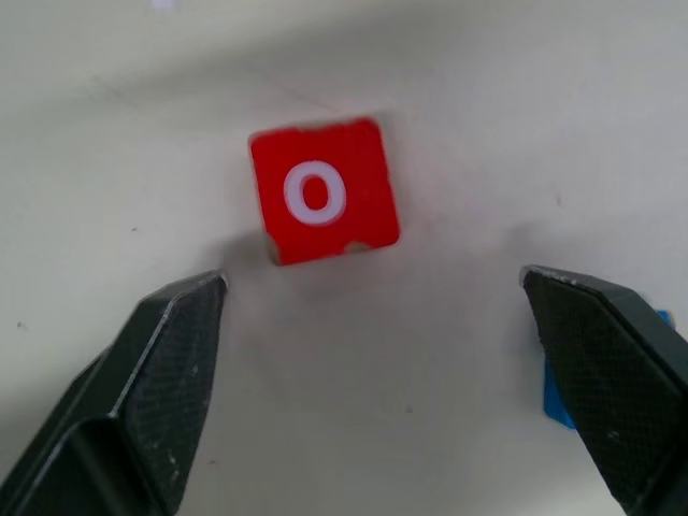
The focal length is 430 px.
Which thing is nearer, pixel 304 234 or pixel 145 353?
pixel 145 353

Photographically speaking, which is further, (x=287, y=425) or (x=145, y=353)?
(x=287, y=425)

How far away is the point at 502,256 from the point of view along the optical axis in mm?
113

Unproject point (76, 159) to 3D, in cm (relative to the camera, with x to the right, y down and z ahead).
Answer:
(-6.3, -2.4, 10.1)

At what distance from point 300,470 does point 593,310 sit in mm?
73

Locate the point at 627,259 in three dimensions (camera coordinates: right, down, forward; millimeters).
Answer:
(82, 1, 119)

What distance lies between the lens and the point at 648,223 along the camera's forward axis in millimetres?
120

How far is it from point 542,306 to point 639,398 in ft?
0.103

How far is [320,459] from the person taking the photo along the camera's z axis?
102 mm

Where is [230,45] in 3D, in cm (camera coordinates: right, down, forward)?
(-2.7, -5.3, 10.5)

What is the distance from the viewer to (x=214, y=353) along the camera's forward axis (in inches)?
3.50

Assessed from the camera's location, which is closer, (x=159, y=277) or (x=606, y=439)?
(x=606, y=439)

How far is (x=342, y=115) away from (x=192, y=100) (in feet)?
0.122

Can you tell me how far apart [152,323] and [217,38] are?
75 millimetres

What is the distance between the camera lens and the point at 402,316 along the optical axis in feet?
0.355

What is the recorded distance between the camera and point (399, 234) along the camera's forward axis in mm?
106

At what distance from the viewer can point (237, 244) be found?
103 millimetres

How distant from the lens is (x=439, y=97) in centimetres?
11.2

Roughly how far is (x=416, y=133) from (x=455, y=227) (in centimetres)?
2.6

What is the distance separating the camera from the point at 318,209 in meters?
0.100

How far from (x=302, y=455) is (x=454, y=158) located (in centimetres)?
8.4
